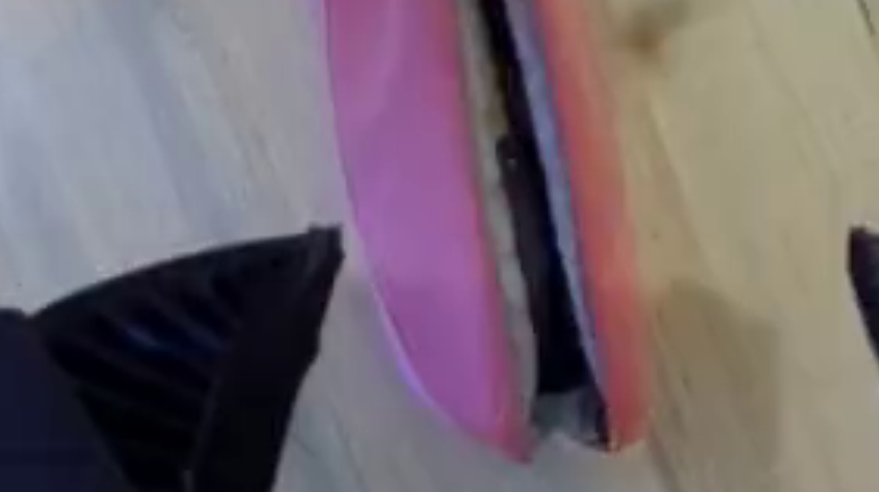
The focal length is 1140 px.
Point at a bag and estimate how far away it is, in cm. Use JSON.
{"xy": [478, 141], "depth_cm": 31.1}
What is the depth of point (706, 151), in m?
0.410
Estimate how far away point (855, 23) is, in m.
0.424
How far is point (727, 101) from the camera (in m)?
0.413
